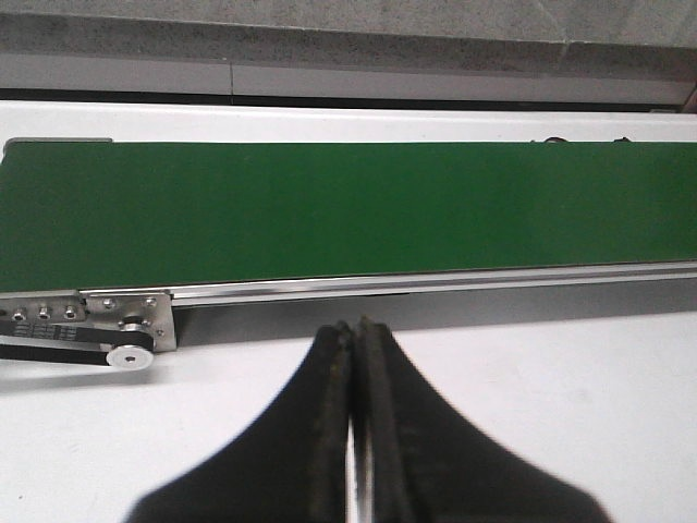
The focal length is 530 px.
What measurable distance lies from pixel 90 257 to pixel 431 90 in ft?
1.42

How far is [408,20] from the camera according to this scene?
1.937ft

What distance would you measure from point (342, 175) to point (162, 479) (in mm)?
251

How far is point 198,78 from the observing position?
1.912ft

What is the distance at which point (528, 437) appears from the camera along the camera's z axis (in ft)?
1.22

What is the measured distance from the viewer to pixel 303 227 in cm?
39.3

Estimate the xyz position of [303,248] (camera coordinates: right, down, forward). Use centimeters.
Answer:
(-3.3, 0.8, 37.7)

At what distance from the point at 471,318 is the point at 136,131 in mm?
381

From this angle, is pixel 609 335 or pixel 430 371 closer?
pixel 430 371

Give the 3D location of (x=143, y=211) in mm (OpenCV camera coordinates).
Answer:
(-148, -18, 384)

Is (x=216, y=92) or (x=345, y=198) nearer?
(x=345, y=198)

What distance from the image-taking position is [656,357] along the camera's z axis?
16.97 inches

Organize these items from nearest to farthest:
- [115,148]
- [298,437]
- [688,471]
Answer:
[298,437] < [688,471] < [115,148]

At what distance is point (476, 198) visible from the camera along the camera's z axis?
0.44 metres

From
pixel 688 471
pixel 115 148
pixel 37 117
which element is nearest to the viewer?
pixel 688 471

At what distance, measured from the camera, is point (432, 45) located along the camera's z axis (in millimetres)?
581

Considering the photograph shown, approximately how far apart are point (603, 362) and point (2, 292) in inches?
16.69

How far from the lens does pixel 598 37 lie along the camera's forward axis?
617 mm

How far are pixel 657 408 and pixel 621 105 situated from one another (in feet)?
1.43

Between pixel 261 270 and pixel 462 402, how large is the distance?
172mm

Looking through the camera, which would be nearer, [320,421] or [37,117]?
[320,421]

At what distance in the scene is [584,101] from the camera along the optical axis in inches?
26.82

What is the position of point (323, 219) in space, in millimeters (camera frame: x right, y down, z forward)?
(-19, -13, 400)
